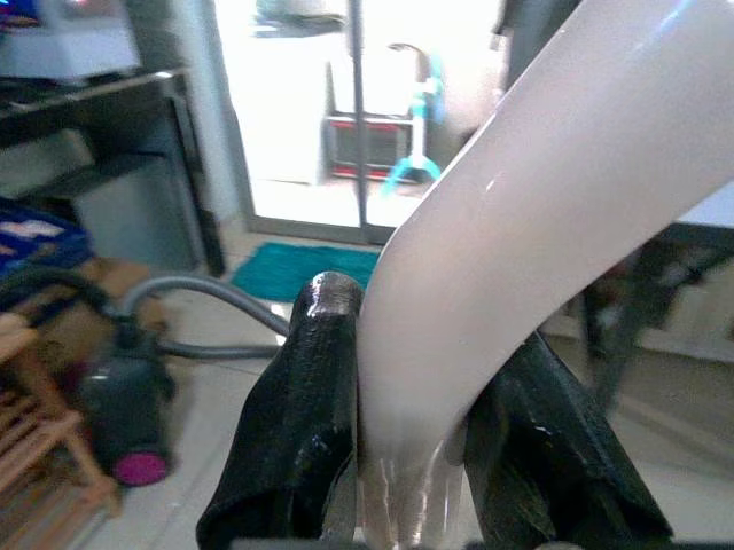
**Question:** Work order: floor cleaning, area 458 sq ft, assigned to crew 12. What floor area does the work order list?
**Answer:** The work order lists an area of 458 sq ft.

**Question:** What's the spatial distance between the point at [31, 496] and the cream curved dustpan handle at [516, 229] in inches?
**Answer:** 45

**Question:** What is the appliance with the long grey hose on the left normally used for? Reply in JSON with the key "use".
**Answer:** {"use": "vacuuming dust and dirt from floors"}

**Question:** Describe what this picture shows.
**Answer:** A black two-fingered gripper holds a pale, curved, glossy object in a room with a tiled floor, a vacuum cleaner on the left and a bright sliding glass door in the background.

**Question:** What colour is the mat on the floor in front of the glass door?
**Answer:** The mat is teal.

